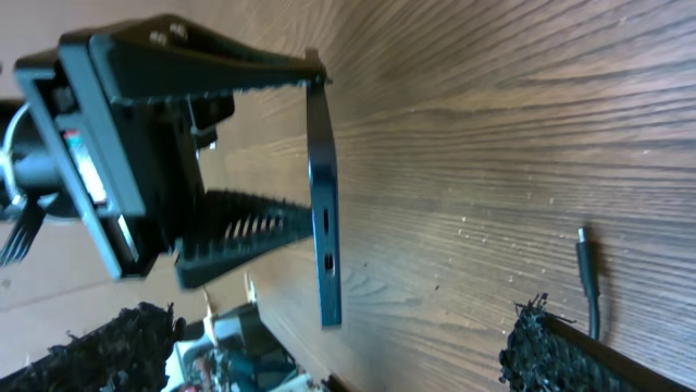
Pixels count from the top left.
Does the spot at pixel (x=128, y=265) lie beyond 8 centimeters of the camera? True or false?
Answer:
True
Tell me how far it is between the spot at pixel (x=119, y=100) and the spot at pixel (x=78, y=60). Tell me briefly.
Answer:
That's roughly 1.6 centimeters.
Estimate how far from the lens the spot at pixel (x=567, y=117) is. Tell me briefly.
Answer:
Somewhere near 17.8 centimeters.
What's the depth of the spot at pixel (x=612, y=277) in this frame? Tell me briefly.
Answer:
That's 17.6 centimeters.
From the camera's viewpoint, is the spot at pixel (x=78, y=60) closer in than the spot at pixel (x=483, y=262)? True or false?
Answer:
True
